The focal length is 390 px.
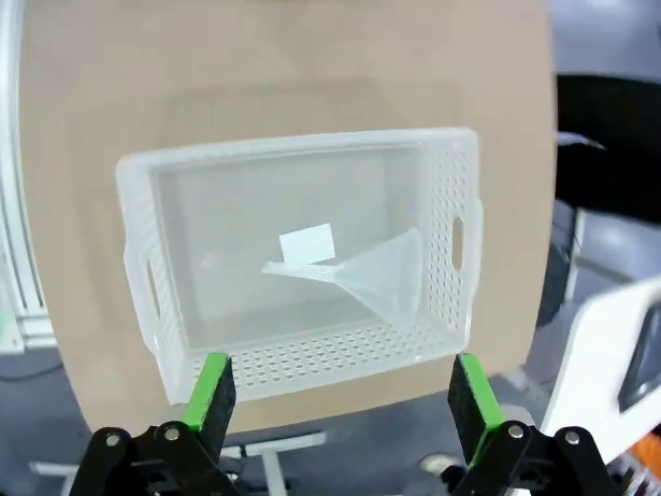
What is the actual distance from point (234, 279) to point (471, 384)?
285mm

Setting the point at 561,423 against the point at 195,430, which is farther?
the point at 561,423

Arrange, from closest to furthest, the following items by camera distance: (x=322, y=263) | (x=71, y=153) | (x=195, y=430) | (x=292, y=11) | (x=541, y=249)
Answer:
(x=195, y=430)
(x=71, y=153)
(x=292, y=11)
(x=322, y=263)
(x=541, y=249)

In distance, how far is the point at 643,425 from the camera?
0.812 m

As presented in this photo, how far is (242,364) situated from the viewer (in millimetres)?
354

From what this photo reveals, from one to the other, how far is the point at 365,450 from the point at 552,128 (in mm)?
1531

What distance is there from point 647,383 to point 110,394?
1077 millimetres

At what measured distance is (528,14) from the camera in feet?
1.245

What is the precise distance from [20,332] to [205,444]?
522 millimetres

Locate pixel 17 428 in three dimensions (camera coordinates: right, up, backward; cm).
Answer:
(-128.4, -73.2, -109.0)

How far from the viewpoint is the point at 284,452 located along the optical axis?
141.5cm

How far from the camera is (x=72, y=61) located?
265 mm

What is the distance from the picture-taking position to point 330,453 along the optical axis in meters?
1.485

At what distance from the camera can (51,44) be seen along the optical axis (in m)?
0.253

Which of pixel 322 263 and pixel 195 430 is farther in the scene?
pixel 322 263

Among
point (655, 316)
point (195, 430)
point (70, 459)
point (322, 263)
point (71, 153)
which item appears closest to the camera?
point (195, 430)

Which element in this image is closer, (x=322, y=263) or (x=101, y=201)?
(x=101, y=201)

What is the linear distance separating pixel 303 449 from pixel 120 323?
1330mm

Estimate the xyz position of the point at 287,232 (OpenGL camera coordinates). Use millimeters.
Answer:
(-40, 14, -365)

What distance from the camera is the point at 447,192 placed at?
363mm

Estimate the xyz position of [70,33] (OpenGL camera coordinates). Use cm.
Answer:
(-23.4, 19.5, -25.7)

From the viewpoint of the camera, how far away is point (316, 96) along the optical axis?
0.340 m

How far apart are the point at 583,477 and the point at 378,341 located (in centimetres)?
32.6
